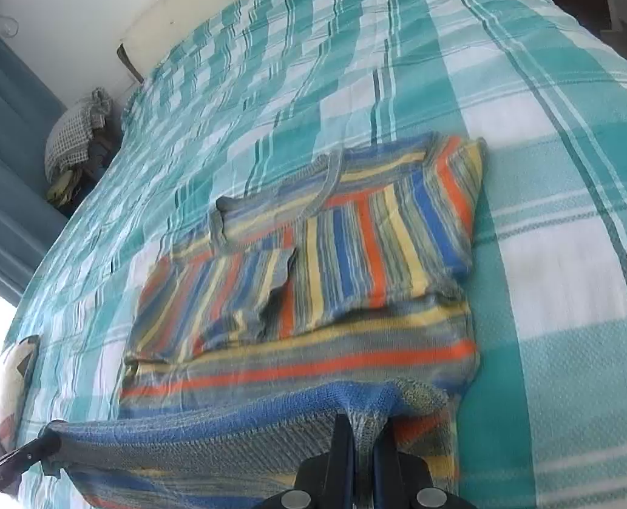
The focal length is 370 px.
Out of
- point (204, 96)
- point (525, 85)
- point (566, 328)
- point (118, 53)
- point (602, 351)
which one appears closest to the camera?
point (602, 351)

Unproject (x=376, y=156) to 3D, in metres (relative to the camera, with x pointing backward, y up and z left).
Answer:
(-0.355, 0.097, -0.058)

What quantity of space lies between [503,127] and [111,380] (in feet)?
1.712

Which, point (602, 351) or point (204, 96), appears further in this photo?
point (204, 96)

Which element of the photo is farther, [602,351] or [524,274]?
[524,274]

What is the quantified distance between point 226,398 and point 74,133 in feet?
7.787

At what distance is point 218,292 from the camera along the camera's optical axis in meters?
0.370

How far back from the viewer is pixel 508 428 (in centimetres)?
15.8

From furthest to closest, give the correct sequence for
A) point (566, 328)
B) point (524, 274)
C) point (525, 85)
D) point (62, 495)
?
point (62, 495) > point (525, 85) > point (524, 274) > point (566, 328)

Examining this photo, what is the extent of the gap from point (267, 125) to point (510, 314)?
18.75 inches

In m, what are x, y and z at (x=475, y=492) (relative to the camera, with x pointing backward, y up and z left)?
(-0.146, -0.118, -0.081)

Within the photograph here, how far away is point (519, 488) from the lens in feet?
0.441

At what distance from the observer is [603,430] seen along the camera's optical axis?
126mm

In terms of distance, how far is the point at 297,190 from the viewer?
398 mm

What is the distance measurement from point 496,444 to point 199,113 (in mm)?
1137

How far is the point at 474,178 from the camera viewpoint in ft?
0.823

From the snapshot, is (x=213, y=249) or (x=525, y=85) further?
(x=213, y=249)

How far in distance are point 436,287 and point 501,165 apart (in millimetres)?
123

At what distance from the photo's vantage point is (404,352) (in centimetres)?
22.2

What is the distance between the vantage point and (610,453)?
0.383ft

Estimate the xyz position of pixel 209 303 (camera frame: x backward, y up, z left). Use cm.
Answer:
(-36.9, -4.7, 10.7)

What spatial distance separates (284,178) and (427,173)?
186mm

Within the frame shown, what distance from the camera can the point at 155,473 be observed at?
0.179 metres
